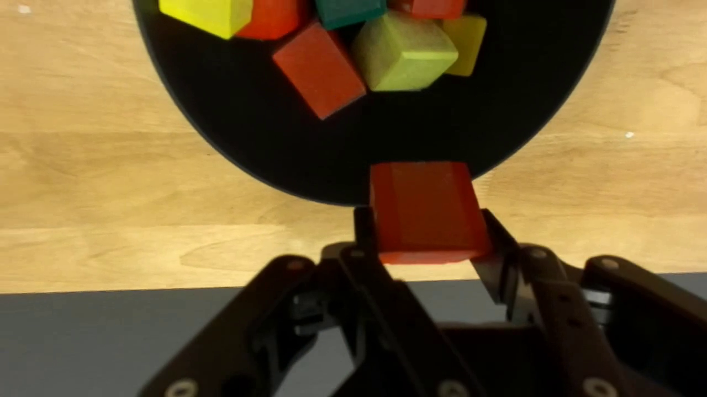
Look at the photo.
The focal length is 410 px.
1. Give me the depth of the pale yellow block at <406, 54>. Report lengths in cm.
~16.7 cm
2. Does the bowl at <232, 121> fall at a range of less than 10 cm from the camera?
nope
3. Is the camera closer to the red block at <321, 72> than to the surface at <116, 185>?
yep
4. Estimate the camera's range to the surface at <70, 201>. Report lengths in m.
~0.266 m
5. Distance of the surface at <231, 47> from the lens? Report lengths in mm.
~179 mm
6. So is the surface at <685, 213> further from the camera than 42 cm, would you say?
nope
